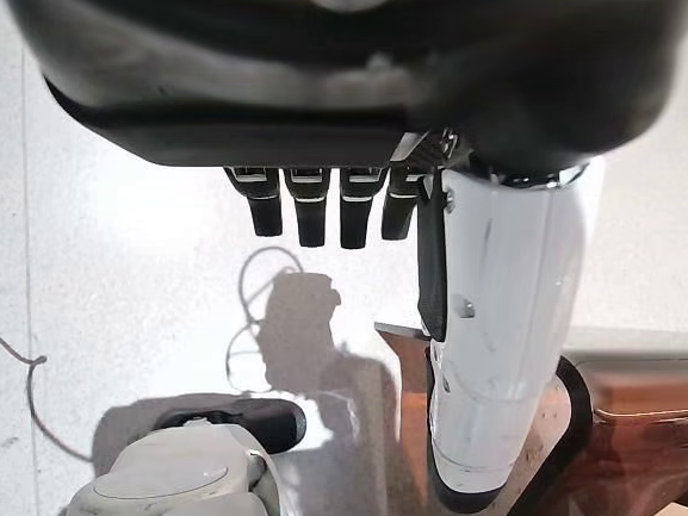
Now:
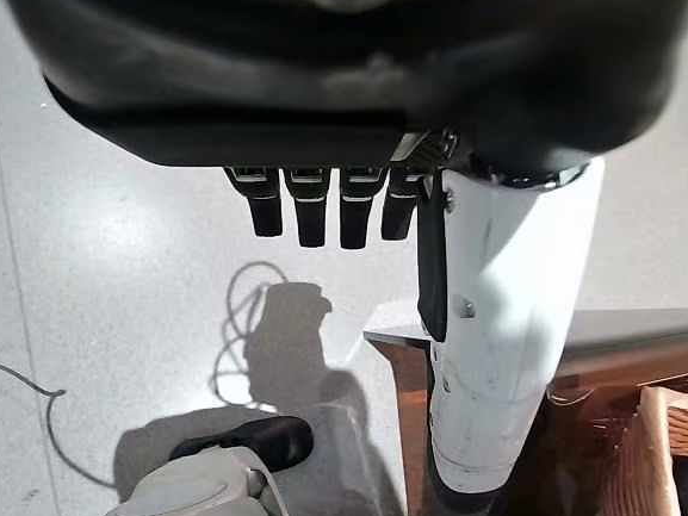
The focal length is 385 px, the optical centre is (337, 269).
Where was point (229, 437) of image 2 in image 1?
[219, 412]
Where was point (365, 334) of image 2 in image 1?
[377, 325]
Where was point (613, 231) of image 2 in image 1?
[658, 251]
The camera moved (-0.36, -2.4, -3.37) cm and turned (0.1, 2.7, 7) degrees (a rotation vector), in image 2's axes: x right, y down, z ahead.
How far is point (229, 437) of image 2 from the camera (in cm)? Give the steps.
Same point in image 1: (219, 412)
Lens distortion: small
Corrected for the turn = (219, 412) rotated by (-0.1, -2.7, -7) degrees = (218, 430)
Shift in x = 218 - 229 = -11 px
Pixels from centre = 218 - 337 = -119 px
Depth = (focal length · move right - pixels from centre · move ahead) / shift = (385 · (-0.36) - (-119) · (-3.37)) / (-11) = (-138.6 - 401.03) / (-11) = -539.63 / (-11) = 49.1 cm
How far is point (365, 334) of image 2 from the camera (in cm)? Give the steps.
Same point in image 1: (377, 325)
Lens distortion: small
Corrected for the turn = (377, 325) rotated by (-0.1, -2.7, -7) degrees = (365, 321)
Shift in y = 321 - 334 = -13 px
Pixels from centre = 321 - 269 = 52 px
Depth = (focal length · move down - pixels from centre · move ahead) / shift = (385 · (-2.4) - 52 · (-3.37)) / (-13) = (-924 - (-175.24)) / (-13) = -748.76 / (-13) = 57.6 cm
